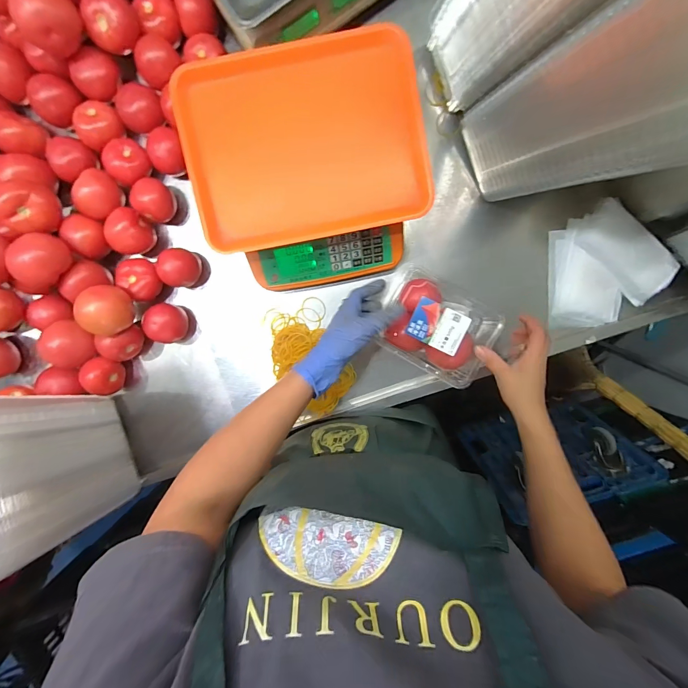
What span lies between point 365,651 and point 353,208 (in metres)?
0.478

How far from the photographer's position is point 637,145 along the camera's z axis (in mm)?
284

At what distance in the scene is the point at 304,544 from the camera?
0.232 meters

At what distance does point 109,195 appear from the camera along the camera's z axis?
1.681 feet

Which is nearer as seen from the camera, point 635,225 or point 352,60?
point 352,60

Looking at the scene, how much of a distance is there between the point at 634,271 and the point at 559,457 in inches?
13.48

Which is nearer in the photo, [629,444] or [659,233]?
[659,233]

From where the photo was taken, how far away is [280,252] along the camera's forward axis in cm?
49.8

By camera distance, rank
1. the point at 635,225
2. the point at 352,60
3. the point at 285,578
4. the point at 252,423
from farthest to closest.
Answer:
1. the point at 635,225
2. the point at 352,60
3. the point at 252,423
4. the point at 285,578

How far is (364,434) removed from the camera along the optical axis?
44.0 cm

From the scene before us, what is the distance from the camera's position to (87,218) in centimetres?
50.8

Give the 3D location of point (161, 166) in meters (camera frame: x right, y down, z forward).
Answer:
(-0.269, -0.261, 0.507)

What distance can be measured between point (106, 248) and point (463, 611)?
619 millimetres

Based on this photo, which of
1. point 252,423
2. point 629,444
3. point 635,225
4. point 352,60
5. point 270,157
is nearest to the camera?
point 252,423

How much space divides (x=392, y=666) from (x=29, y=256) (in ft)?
1.969

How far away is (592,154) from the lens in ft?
1.073

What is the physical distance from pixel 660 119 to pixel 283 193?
0.408m

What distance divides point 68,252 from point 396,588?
0.594 metres

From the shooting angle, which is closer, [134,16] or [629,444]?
[134,16]

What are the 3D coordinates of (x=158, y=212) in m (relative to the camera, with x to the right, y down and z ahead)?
(-0.279, -0.198, 0.518)

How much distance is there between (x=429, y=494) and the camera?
25.2 cm

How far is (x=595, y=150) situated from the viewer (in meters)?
0.320

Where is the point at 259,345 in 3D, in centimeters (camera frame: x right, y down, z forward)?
(-15.6, 0.3, 63.3)
